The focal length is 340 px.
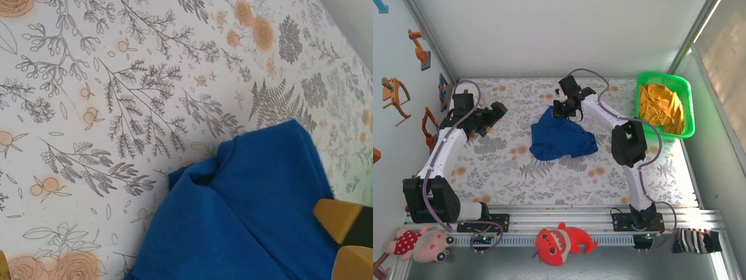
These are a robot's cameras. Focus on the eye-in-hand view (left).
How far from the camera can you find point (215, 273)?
0.273 m

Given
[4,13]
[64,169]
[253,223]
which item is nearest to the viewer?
[4,13]

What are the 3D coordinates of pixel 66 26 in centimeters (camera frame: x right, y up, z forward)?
(-9.2, 8.7, 25.3)

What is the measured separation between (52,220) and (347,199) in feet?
1.644

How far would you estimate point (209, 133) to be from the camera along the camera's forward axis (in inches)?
14.11

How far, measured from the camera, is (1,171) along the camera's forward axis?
0.223 meters

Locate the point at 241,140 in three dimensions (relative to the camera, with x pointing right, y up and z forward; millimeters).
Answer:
(52, 0, 324)

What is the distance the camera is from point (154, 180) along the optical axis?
312 millimetres

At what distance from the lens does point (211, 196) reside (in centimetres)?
28.2

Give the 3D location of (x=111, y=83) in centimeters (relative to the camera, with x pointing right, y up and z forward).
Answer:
(-6.3, 4.8, 28.0)

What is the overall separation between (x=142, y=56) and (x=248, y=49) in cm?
15.3

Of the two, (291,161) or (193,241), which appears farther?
(291,161)

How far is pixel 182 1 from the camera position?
0.332 meters

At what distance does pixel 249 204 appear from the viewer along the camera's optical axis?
300 millimetres

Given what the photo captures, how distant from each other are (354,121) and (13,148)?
551mm

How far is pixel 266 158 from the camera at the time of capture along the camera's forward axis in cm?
32.0

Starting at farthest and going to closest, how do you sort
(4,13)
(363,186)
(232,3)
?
1. (363,186)
2. (232,3)
3. (4,13)

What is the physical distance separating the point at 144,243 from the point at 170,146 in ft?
0.305

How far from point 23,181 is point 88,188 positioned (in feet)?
0.169

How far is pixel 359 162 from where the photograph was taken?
61.0 cm

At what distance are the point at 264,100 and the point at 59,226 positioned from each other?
0.282 m

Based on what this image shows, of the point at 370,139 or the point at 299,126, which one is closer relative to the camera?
the point at 299,126

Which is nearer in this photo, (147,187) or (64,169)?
(64,169)
